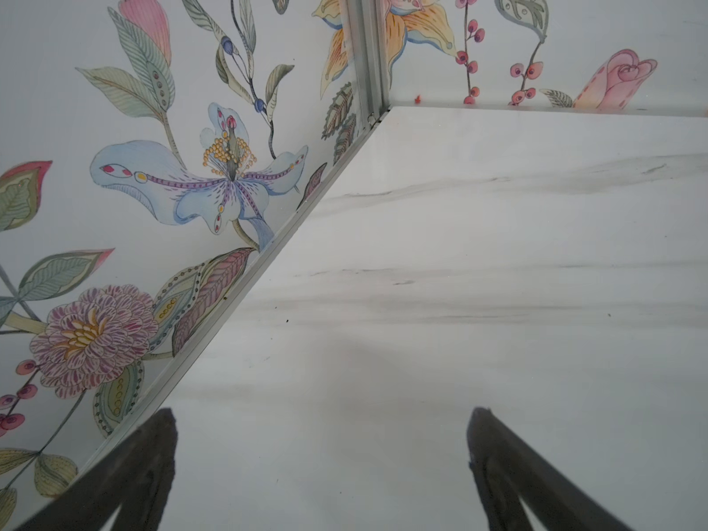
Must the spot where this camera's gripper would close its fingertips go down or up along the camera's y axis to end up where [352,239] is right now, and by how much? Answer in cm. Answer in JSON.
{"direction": "up", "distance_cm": 7.2}

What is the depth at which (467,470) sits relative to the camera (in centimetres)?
16.6

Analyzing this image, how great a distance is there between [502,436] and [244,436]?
0.17 m

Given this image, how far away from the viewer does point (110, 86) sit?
196mm

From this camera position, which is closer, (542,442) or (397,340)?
(542,442)

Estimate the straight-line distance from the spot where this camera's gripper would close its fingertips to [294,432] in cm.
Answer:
10.8

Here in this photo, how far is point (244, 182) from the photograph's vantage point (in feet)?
1.05

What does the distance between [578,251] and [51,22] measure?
0.38 metres

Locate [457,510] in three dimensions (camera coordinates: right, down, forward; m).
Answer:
(0.051, 0.114, 0.157)

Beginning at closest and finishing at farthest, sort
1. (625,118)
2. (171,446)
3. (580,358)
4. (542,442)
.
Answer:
(171,446)
(542,442)
(580,358)
(625,118)

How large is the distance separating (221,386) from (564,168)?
34.2 centimetres

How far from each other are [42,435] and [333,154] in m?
0.42

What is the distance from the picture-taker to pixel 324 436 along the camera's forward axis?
0.604 ft

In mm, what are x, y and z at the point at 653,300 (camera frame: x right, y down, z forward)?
(185, 20, 206)

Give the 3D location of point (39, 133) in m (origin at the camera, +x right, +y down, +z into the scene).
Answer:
(-0.206, -0.081, 0.171)

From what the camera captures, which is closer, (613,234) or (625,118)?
(613,234)

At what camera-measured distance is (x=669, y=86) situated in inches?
13.11

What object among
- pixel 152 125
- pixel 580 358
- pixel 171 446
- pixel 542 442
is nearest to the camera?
pixel 171 446

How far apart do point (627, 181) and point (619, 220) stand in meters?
0.05

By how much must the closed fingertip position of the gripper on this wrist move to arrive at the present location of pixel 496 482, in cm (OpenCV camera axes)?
(4.9, 0.7, -0.8)

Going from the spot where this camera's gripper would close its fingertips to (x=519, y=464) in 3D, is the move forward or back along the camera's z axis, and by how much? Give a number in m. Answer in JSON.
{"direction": "back", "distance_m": 0.019}

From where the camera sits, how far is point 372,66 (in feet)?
1.43

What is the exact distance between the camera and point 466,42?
14.89 inches

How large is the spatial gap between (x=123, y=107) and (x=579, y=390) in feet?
1.15

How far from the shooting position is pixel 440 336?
0.21m

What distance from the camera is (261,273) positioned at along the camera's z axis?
0.28m
